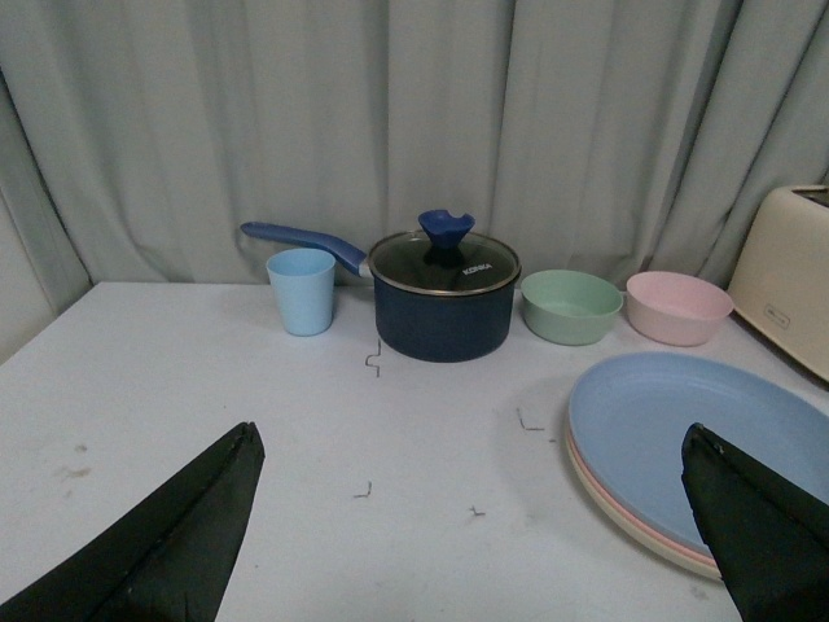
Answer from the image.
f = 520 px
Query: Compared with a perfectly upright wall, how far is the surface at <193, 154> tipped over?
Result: ~7°.
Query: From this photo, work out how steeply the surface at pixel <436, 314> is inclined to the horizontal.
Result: ~83°.
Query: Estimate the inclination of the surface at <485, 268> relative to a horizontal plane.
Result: ~7°.
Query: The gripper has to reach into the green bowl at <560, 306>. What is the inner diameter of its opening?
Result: ~11.3 cm.
